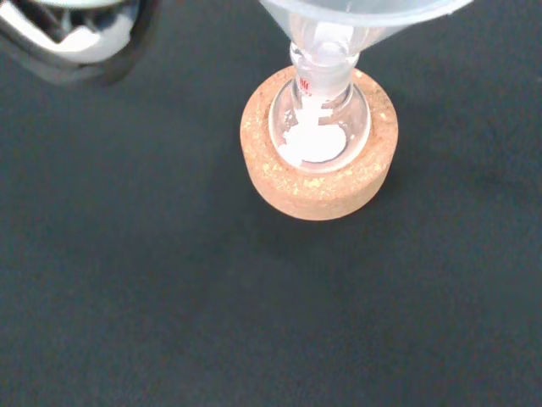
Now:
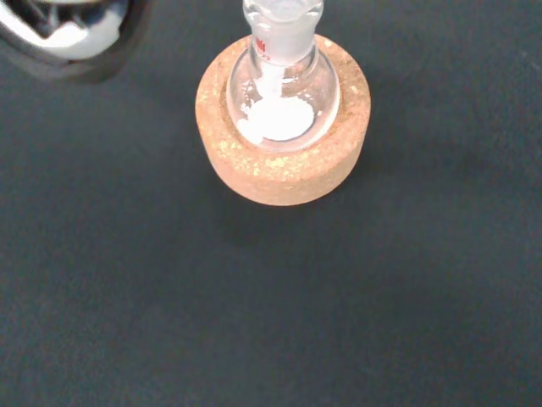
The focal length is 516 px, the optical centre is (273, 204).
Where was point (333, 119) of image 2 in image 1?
[364, 143]
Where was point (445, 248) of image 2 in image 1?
[467, 259]
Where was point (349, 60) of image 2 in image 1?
[378, 90]
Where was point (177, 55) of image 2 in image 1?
[220, 83]
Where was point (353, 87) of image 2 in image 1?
[382, 114]
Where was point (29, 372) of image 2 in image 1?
[95, 368]
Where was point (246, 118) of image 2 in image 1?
[285, 142]
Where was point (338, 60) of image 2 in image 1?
[368, 90]
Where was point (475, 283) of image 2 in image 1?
[494, 291]
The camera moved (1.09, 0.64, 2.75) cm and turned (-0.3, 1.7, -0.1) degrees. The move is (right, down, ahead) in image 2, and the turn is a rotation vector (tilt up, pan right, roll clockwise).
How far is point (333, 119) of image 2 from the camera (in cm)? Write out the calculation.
In image 1: (364, 143)
Lens distortion: small
With the camera's turn undone = (364, 143) rotated by (0.3, -1.7, 0.1) degrees = (348, 141)
Shift in y = 141 - 119 = 22 px
Pixels from centre = 141 - 204 = -63 px
Depth = (focal length · move down - pixels from centre · move ahead) / shift = (516 · 0.64 - (-63) · 2.75) / 22 = (330.24 - (-173.25)) / 22 = 503.49 / 22 = 22.9 cm
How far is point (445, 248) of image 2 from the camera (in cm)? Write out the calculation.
In image 1: (467, 259)
Lens distortion: small
With the camera's turn undone = (467, 259) rotated by (0.3, -1.7, 0.1) degrees = (450, 256)
Shift in y = 256 - 248 = 8 px, too small to triangulate
Estimated depth ≈ 23.7 cm
